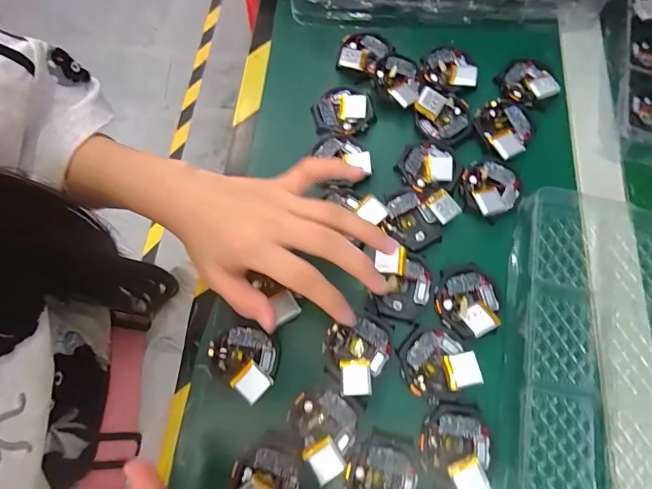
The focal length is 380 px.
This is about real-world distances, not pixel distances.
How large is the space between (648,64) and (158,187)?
0.430 meters

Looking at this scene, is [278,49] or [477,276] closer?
[477,276]

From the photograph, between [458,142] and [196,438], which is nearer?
[196,438]

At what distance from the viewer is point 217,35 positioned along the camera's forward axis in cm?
145.8

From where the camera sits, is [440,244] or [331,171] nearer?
[331,171]

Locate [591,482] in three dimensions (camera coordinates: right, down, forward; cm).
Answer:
(17.4, 15.6, 23.9)

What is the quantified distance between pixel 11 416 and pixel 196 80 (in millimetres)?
1331

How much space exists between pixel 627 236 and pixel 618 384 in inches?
4.47

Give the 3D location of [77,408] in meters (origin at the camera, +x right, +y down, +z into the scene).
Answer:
(-0.183, 0.121, 0.297)

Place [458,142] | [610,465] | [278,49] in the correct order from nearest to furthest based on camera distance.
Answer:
[610,465] → [458,142] → [278,49]

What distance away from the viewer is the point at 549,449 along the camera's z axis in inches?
9.63

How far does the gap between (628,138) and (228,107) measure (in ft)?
3.875

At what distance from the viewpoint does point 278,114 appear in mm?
576

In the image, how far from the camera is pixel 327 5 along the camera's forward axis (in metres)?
0.365

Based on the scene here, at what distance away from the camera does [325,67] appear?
0.458 m

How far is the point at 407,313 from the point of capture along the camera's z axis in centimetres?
28.5

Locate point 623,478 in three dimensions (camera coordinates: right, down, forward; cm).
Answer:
(19.7, 15.5, 24.0)

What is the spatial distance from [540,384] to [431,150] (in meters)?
0.199

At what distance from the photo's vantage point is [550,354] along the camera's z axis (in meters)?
0.263

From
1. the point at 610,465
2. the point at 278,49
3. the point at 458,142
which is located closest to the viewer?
the point at 610,465

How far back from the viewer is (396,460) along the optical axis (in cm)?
24.9

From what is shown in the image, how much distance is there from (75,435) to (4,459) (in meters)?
0.114

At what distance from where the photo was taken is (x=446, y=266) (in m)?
0.297
